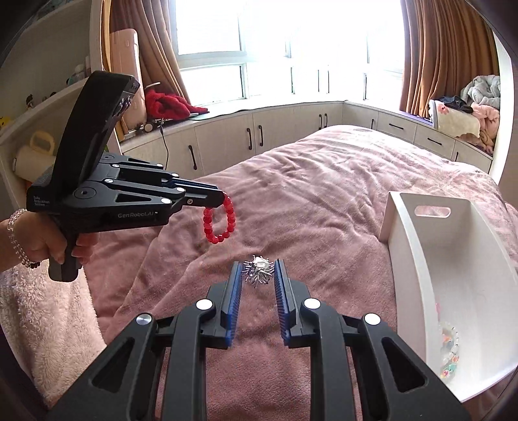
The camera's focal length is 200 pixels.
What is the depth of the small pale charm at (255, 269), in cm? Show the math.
Real size ≈ 1.8 cm
Opposite edges: (243, 262), (269, 278)
Size in the image = √((269 - 243)² + (278 - 262)²) = 31 px
Distance from the camera = focal length · real size / size in the image = 200 · 1.8 / 31 = 11.6 cm
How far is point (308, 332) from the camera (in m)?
0.065
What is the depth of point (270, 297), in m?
0.244
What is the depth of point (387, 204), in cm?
26.4
